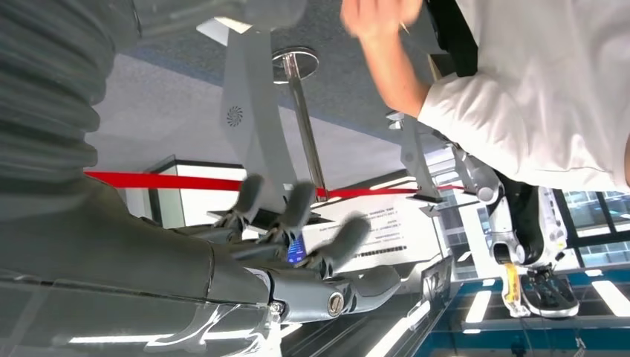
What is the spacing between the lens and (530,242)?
1563 mm

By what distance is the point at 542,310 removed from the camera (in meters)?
1.636

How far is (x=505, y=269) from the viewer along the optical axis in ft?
5.418
